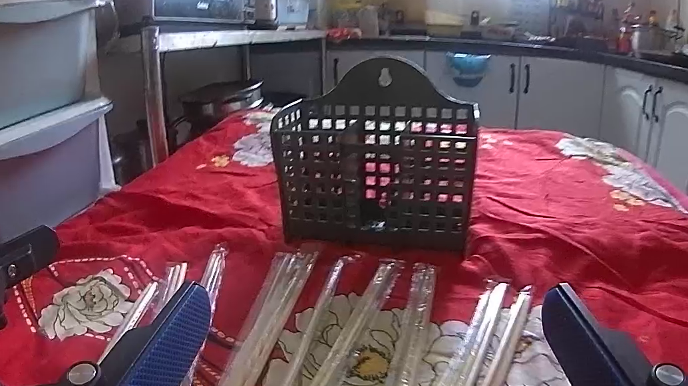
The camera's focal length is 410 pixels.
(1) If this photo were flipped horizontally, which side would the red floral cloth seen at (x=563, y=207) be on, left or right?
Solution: left
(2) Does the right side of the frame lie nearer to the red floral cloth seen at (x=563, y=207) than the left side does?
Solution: yes
